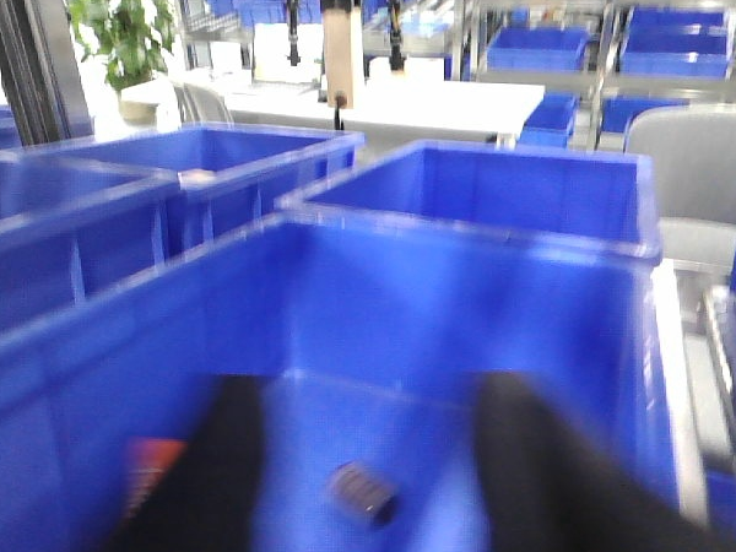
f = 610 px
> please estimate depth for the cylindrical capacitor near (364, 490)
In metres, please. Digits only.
0.409
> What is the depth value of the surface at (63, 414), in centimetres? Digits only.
34.4
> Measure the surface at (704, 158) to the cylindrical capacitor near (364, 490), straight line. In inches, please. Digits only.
49.3
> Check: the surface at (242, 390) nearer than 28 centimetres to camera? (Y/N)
Y
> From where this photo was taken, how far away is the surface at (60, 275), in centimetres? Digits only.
49.7
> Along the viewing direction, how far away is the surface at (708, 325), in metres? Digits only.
0.825
